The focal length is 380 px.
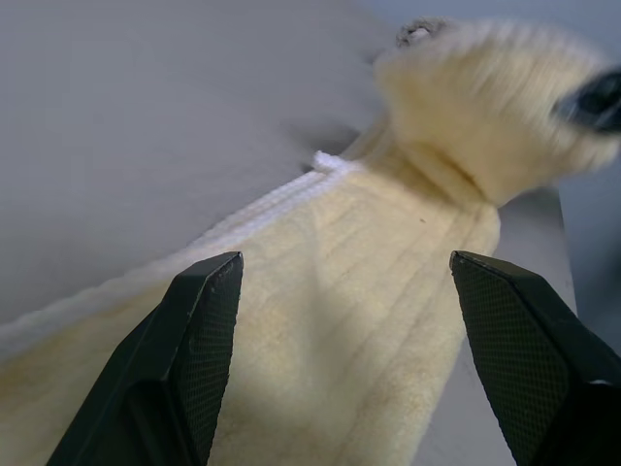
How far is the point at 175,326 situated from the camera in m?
0.065

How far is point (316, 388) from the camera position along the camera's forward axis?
12.8 centimetres

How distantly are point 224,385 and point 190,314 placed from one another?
1.08 inches

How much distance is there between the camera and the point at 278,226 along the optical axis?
0.178 metres

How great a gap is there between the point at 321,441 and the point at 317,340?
35mm

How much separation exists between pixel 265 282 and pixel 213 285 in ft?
0.226

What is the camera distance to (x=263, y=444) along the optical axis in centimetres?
10.9

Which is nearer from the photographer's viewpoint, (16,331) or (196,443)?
(196,443)

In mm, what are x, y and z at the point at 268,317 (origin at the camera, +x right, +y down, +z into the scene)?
(-15, 30, 138)

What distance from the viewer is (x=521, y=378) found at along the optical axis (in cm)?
7.0

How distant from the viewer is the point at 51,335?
0.112 m

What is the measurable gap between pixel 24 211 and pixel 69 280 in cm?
3.8

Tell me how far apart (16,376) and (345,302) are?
0.113 meters

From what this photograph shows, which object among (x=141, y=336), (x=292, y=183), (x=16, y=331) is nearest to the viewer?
(x=141, y=336)

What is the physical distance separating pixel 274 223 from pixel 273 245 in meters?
0.015

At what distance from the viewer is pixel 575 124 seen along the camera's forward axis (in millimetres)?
184

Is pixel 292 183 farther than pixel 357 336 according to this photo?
Yes

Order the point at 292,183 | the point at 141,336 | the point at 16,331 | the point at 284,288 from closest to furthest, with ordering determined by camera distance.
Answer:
the point at 141,336 < the point at 16,331 < the point at 284,288 < the point at 292,183

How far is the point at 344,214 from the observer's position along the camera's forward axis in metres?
0.207

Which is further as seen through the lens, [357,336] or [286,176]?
[286,176]

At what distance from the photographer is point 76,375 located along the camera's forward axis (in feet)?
0.350

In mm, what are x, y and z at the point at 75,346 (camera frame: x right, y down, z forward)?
(-70, 33, 112)

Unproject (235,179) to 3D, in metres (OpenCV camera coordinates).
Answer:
(-0.041, -0.030, 0.205)
